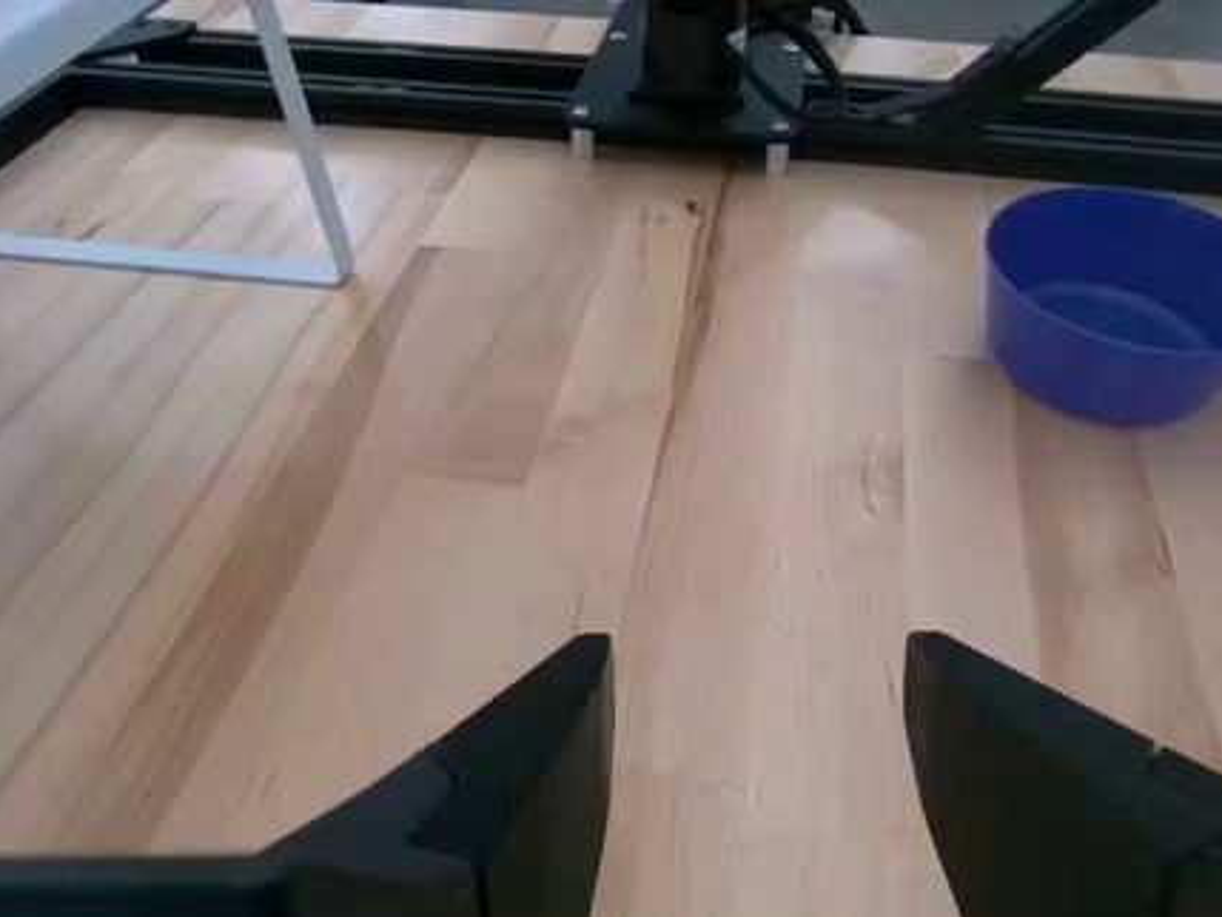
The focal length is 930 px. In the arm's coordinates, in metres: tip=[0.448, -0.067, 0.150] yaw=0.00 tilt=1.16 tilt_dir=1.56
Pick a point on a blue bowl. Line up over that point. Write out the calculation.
Blue bowl: pixel (1140, 300)
Spot straight below the gripper: below the image
Error right in the image ≈ 0.200 m
Error up in the image ≈ 0.306 m
Image right, in the arm's axes = (cos(yaw), sin(yaw)) = (cos(0.00), sin(0.00)) = (1.000, 0.000)
Image up, in the arm's axes = (-sin(yaw), cos(yaw)) = (0.000, 1.000)
Move = error right · image right + error up · image up = 0.200 · (1.000, 0.000) + 0.306 · (0.000, 1.000) = (0.200, 0.306) m
Target = tip + move = (0.448, -0.067) + (0.200, 0.306) = (0.648, 0.239) m
Length of the move = √(0.200² + 0.306²) = 0.366 m
Lined up before moving (within 0.02 m)? 0.366 ≥ 0.02, so no
